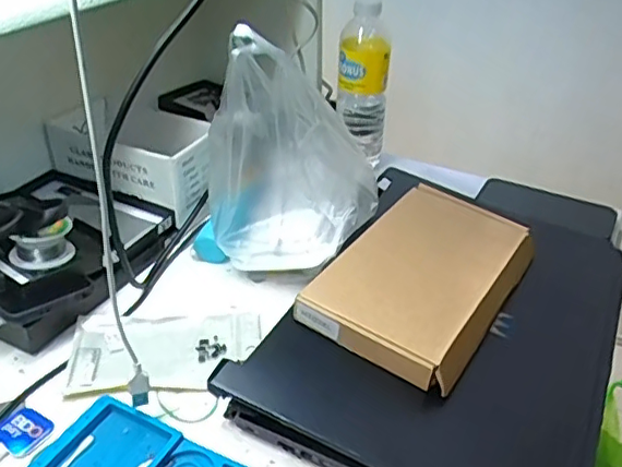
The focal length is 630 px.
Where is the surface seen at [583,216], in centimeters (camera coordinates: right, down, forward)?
(32.1, -2.0, 73.9)

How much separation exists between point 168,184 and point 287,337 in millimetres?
241

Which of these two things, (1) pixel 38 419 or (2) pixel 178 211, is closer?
(1) pixel 38 419

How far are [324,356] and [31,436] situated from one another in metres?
0.226

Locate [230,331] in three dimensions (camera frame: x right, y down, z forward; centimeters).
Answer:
(-7.2, 8.7, 56.0)

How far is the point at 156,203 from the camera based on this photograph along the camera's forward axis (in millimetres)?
682

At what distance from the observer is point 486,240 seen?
1.961 ft

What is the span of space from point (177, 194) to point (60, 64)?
183mm

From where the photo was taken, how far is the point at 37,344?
1.739 feet

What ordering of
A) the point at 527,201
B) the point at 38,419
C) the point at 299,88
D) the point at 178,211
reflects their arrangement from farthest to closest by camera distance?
the point at 527,201 > the point at 178,211 > the point at 299,88 > the point at 38,419

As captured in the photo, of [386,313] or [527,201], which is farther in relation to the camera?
[527,201]

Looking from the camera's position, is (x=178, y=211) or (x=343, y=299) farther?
(x=178, y=211)

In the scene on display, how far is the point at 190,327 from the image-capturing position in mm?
560

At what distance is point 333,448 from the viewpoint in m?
0.420

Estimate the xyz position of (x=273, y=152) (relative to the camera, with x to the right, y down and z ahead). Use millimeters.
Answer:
(-37, -79, 610)

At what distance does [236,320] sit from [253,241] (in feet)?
0.258

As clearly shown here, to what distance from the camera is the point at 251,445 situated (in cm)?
45.9

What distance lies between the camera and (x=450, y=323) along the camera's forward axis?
1.576ft

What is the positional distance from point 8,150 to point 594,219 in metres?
0.658

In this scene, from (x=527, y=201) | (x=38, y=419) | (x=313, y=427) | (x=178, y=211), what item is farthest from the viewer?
(x=527, y=201)

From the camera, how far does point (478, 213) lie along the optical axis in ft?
2.061

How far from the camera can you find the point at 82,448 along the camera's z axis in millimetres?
452

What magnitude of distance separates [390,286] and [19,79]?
42.9 centimetres
